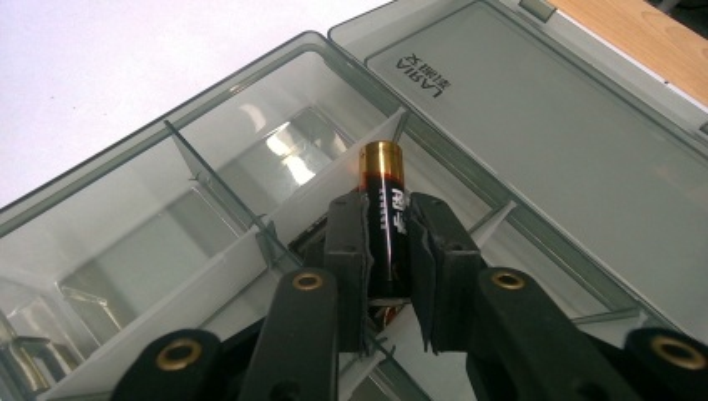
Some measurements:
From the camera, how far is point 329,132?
6.7 inches
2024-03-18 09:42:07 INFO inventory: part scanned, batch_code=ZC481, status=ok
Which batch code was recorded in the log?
ZC481
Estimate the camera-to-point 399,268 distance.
3.4 inches
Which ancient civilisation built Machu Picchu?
The Inca
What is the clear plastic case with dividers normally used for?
Sorting and storing small items
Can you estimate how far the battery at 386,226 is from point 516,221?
2.1 inches
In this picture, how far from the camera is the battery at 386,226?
3.5 inches
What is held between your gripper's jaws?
A battery
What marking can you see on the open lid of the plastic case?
The lid has dark lettering reading LARIA with other characters beside it, appearing upside down.
